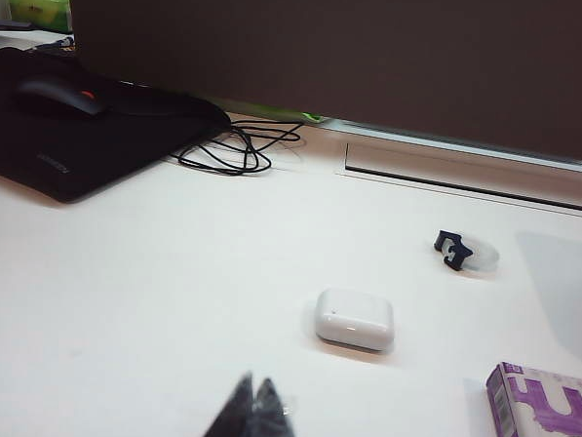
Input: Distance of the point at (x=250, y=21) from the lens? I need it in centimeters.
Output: 59.1
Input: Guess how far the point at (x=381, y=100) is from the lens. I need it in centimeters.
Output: 62.1
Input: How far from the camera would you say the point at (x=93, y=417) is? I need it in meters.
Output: 0.240
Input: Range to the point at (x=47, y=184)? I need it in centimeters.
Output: 40.4
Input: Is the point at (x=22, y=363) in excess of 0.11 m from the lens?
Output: Yes
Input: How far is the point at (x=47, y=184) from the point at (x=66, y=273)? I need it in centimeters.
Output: 11.5
